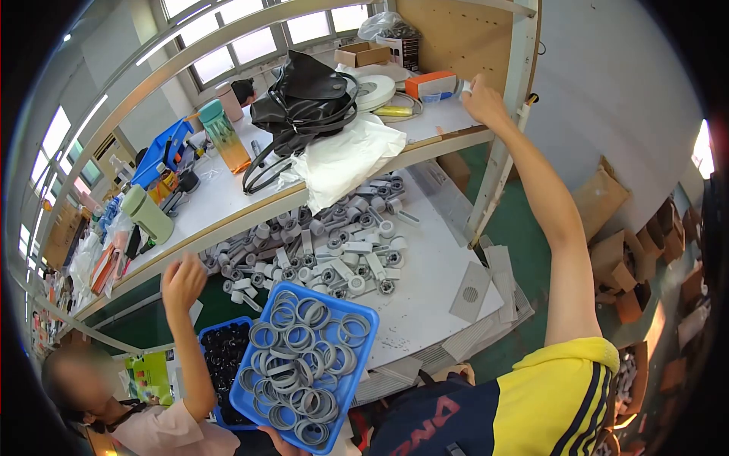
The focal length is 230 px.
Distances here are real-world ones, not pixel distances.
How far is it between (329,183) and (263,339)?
1.206 ft

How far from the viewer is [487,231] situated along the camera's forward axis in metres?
1.600

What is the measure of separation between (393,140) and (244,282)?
0.837 m

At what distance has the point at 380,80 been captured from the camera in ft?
1.819

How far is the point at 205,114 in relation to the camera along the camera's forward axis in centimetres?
37.6

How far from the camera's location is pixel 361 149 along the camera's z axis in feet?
1.458

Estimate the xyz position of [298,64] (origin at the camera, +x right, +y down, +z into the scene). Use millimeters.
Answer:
(-166, -425, 463)

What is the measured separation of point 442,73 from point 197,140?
91.4 cm

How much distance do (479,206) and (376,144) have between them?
48.8 centimetres

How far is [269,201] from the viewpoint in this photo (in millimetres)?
452

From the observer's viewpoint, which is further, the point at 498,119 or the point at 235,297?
the point at 235,297

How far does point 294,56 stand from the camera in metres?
0.452

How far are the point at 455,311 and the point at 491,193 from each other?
16.59 inches

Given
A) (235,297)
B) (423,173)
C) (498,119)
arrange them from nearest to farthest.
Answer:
1. (498,119)
2. (235,297)
3. (423,173)

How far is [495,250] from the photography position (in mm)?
878

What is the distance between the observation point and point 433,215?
3.176 ft

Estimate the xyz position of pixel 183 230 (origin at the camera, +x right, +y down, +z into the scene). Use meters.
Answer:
(-0.439, -0.003, 0.444)

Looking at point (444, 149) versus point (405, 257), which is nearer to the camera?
point (444, 149)

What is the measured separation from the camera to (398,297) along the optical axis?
2.648 ft

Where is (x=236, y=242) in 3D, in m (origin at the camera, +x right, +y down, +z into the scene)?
(-0.621, 0.052, 1.015)

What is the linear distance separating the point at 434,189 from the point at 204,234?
92.6cm

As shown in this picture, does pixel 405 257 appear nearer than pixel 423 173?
Yes

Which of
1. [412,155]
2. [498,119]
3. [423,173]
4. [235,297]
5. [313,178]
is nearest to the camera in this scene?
[498,119]
